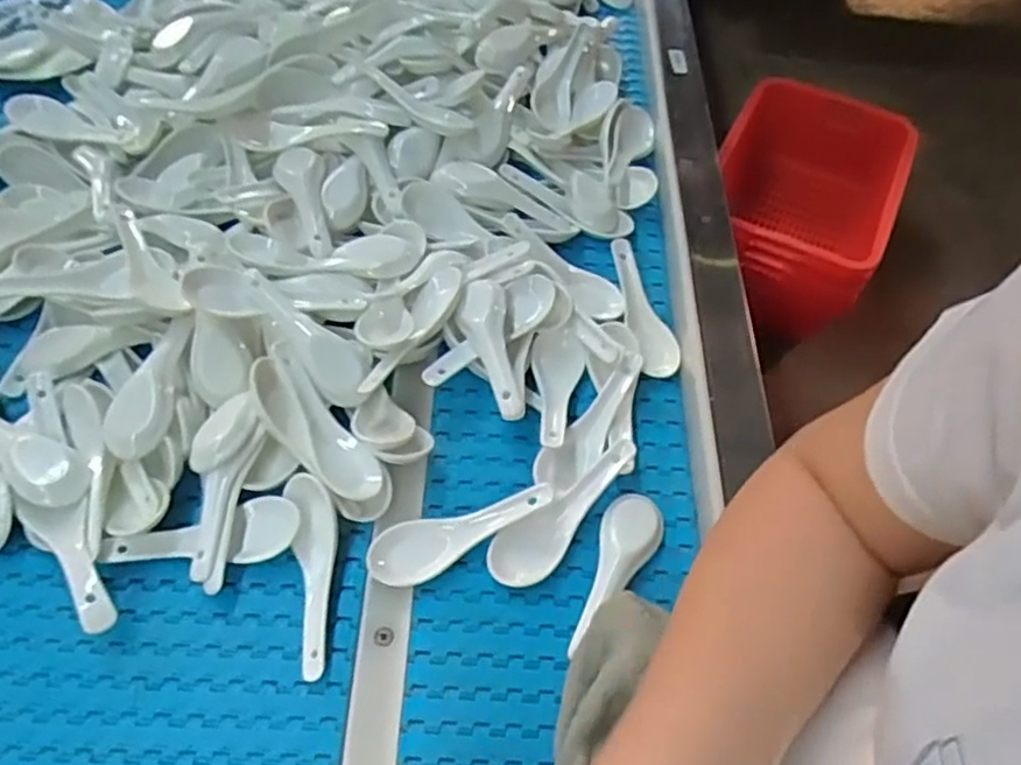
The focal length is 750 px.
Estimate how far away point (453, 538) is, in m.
0.468
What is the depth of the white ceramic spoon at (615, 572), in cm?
48.5
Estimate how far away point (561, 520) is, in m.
0.476
